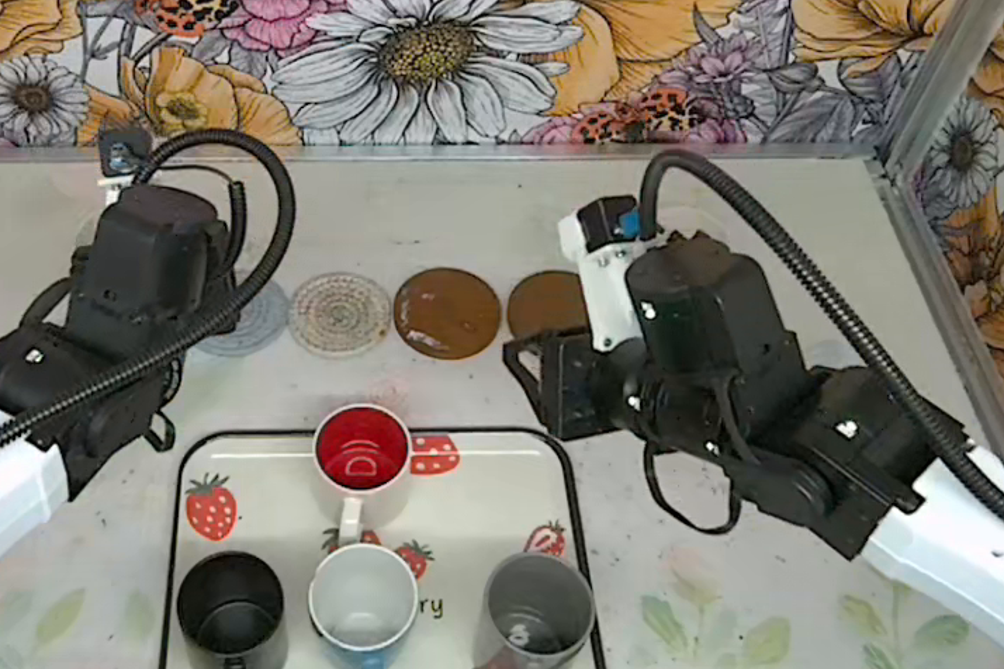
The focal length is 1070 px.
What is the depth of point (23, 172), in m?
1.251
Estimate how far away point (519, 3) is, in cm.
113.1
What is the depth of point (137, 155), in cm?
67.7
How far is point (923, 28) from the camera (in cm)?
116.6
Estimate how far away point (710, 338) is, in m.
0.547
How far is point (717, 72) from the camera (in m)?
1.211
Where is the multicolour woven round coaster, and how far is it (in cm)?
(336, 315), 109.4 cm
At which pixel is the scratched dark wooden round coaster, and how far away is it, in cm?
(445, 311), 109.9 cm
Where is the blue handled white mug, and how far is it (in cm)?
(364, 596), 86.0 cm
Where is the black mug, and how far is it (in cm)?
(235, 606), 87.9 cm
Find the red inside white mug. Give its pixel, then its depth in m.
(362, 449), 0.957 m
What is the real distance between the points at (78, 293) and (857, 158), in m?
1.035
